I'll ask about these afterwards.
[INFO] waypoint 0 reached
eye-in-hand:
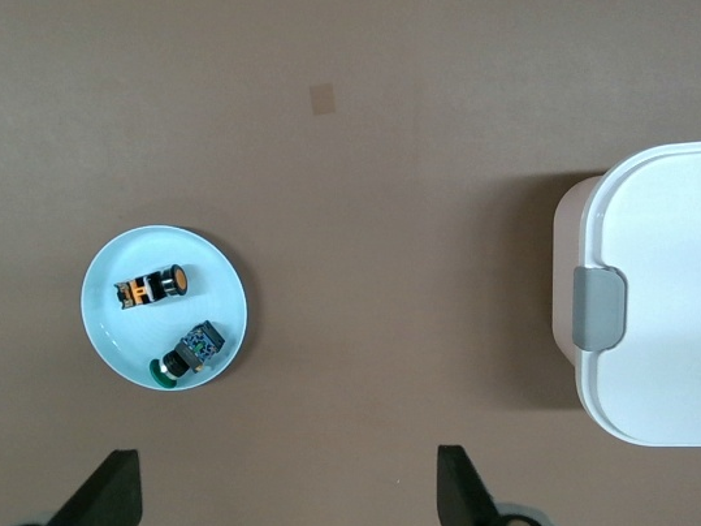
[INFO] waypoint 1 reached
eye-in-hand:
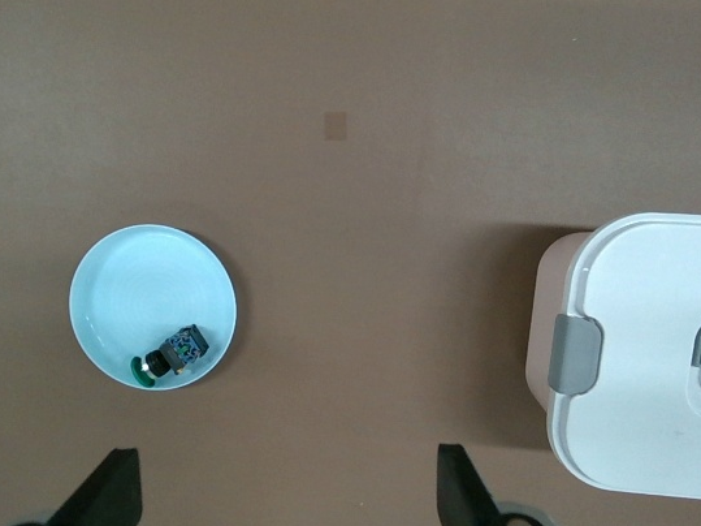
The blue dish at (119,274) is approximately 7.3 in in width.
